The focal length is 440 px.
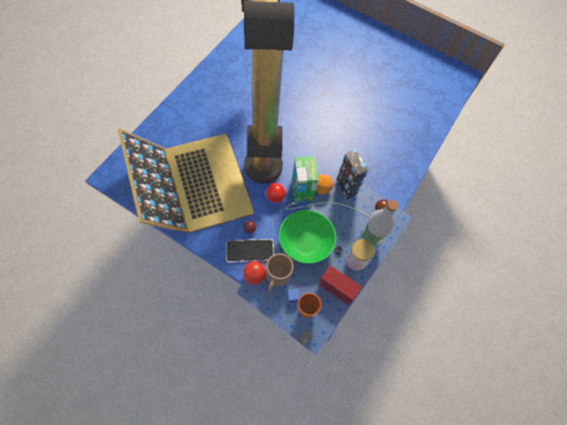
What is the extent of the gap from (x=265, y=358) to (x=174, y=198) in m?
0.955

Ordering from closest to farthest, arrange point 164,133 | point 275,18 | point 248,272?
point 275,18
point 248,272
point 164,133

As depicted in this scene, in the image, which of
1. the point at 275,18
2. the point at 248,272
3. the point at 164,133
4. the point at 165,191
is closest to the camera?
the point at 275,18

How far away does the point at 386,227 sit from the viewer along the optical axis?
1.326 metres

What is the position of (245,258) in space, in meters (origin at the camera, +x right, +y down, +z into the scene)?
(-0.124, 0.150, 1.464)

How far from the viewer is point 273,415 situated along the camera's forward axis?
1965 millimetres

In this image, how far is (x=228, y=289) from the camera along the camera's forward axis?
2.189 m

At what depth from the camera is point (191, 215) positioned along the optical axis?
151.1cm

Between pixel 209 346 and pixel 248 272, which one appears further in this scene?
pixel 209 346

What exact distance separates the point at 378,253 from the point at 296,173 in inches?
15.33

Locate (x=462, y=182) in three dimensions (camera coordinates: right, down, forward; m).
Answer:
(1.013, -0.168, 2.524)

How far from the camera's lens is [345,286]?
1.375 m

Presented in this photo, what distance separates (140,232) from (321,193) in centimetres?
114.4

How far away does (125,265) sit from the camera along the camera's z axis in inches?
86.92

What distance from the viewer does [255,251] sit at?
4.844 feet

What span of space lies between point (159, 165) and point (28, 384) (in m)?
1.231

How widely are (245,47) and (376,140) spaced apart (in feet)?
2.625

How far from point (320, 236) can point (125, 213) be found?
1.251 m

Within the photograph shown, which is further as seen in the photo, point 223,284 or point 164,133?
point 223,284

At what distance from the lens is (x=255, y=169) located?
5.169 ft

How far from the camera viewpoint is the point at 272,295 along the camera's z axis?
142.6 centimetres

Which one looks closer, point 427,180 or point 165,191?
point 165,191

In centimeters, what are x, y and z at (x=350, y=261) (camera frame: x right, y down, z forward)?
(21.6, 15.9, 143.8)
